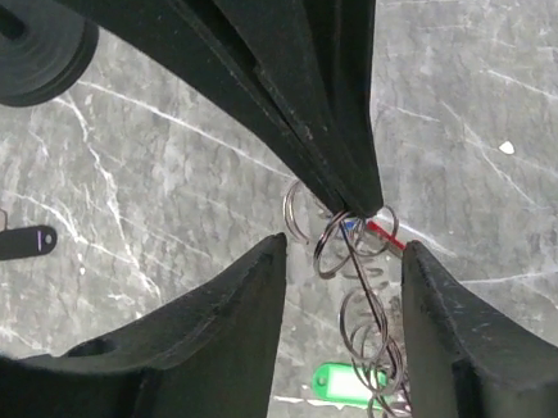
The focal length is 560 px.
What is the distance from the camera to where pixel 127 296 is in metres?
0.400

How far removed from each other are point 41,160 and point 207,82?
1.181ft

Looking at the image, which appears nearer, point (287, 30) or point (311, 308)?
point (287, 30)

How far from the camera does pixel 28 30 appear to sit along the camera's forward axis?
457 mm

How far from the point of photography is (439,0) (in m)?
0.390

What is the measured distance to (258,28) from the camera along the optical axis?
110mm

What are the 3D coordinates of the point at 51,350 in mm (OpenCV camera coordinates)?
(-151, 95, 405)

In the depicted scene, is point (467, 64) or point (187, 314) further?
point (467, 64)

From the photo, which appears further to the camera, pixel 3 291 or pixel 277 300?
pixel 3 291

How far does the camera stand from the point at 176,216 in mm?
405

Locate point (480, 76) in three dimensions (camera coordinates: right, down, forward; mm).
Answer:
(141, -93, 368)

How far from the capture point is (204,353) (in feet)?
0.258

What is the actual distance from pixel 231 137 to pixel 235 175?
0.029m

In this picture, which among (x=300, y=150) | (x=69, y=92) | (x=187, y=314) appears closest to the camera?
(x=187, y=314)

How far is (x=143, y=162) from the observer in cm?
42.2

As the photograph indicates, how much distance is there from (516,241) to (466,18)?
166 mm

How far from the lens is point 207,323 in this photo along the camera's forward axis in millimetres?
91

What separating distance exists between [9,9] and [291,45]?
43.1 centimetres

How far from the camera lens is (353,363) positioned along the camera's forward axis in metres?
0.345

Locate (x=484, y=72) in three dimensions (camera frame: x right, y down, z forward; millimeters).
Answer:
(144, -96, 368)

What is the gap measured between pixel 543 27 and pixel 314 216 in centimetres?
21.0

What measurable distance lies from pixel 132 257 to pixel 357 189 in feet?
0.951

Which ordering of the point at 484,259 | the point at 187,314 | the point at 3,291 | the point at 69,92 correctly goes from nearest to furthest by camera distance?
the point at 187,314 < the point at 484,259 < the point at 3,291 < the point at 69,92
